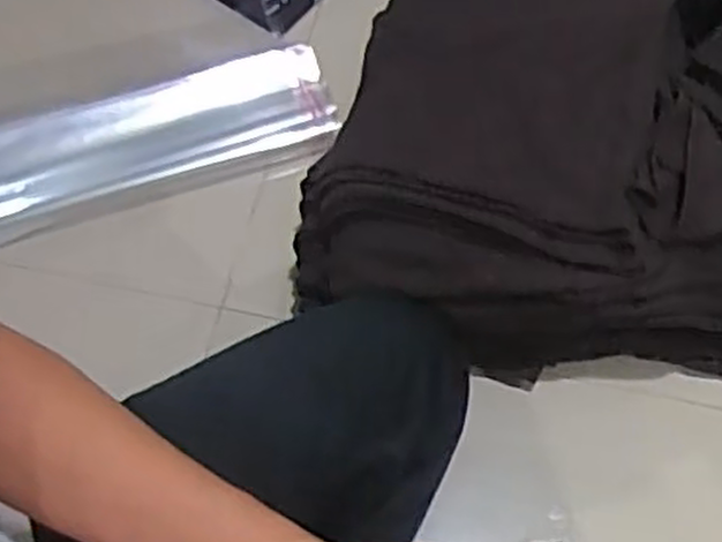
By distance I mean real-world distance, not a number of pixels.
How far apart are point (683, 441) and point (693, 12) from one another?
1.229ft

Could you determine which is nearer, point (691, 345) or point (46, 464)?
point (46, 464)

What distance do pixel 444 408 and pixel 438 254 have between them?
12.4 centimetres

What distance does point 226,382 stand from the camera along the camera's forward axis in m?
0.667

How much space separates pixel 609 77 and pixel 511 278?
0.688ft

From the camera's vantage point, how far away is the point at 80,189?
0.862 m

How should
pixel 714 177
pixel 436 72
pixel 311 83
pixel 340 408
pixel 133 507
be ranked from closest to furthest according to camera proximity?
pixel 133 507
pixel 340 408
pixel 714 177
pixel 436 72
pixel 311 83

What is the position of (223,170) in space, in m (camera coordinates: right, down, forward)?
(-0.135, -0.099, 0.881)

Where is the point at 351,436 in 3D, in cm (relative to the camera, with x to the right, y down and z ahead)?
(-0.7, 12.0, 65.2)

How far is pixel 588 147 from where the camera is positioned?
729 mm

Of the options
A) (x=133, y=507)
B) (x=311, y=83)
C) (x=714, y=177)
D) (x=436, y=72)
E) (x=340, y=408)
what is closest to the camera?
(x=133, y=507)

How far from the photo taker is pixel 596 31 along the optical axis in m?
0.815

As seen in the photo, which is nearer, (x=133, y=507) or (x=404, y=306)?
(x=133, y=507)

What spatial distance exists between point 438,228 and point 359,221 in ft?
0.206

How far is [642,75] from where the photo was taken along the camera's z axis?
77.3cm

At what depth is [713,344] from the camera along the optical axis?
755mm

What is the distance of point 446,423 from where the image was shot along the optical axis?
2.141 ft

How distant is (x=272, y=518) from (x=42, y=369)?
0.159 m

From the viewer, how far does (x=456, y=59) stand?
2.681 feet

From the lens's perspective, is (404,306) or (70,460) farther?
(404,306)

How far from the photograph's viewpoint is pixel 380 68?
0.813 meters

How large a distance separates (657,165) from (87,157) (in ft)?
1.731

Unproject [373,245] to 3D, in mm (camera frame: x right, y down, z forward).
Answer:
(9, -20, 712)
